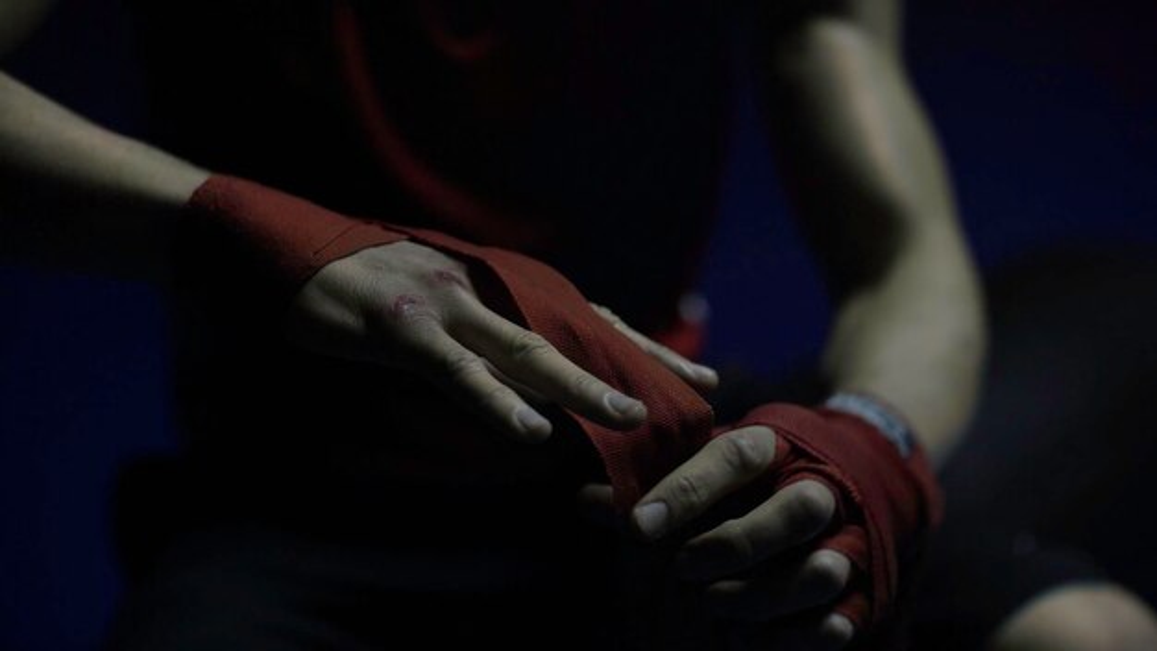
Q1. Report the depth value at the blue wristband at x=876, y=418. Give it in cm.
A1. 83.7 cm

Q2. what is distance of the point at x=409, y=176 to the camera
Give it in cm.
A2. 84.9 cm

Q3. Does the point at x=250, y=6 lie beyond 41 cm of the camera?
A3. yes

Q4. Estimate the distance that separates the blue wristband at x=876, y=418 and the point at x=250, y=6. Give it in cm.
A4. 34.6 cm

